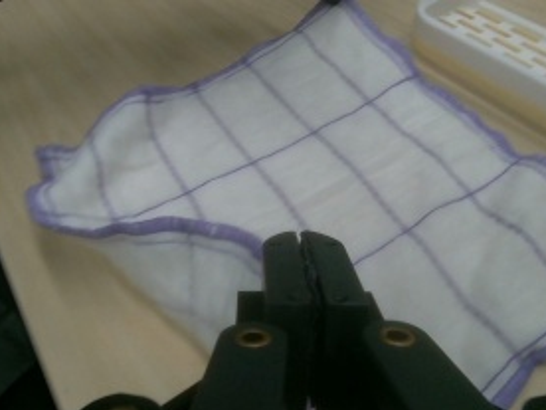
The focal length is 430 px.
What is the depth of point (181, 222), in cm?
22.4
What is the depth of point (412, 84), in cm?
29.1
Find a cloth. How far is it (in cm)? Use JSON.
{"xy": [313, 141], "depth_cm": 26.6}
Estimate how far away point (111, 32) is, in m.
0.360
